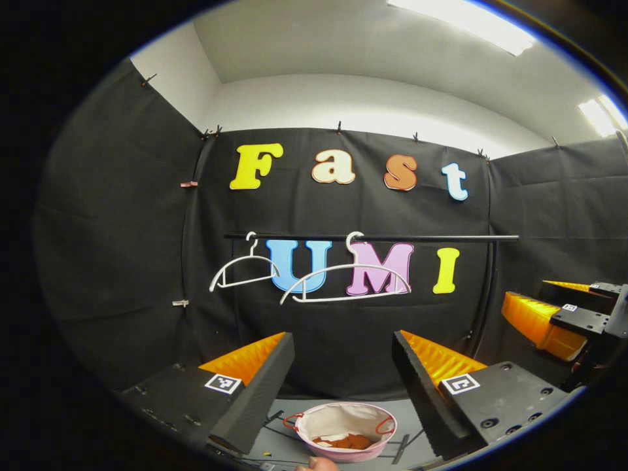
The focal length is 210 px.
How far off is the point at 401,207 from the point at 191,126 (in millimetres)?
1430

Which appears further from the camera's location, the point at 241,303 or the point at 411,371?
the point at 241,303

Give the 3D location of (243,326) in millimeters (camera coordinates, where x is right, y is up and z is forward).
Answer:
(-399, -550, 998)

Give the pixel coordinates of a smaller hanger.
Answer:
[243, 268]

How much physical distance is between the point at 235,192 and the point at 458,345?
177.9cm

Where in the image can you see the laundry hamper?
(345, 431)

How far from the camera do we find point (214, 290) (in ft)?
3.395

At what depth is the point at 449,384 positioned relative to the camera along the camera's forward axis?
5.3 centimetres

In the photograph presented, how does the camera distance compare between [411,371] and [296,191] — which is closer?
[411,371]

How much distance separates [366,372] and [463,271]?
87.4cm

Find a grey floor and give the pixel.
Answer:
[409, 418]

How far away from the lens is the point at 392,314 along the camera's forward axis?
95.2cm

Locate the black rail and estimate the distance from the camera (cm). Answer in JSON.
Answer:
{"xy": [377, 238], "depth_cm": 50.6}

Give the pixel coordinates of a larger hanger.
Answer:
[345,282]

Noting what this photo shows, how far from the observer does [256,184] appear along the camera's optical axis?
3.640 ft

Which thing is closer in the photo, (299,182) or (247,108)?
(299,182)

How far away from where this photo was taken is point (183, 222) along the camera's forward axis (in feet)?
3.369

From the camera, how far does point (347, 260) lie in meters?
1.021

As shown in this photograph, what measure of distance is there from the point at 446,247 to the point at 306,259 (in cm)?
75.6

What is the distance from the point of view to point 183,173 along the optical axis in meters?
1.010

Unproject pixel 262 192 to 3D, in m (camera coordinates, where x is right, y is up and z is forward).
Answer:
(-0.286, 0.264, 1.102)

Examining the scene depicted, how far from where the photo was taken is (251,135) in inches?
46.08
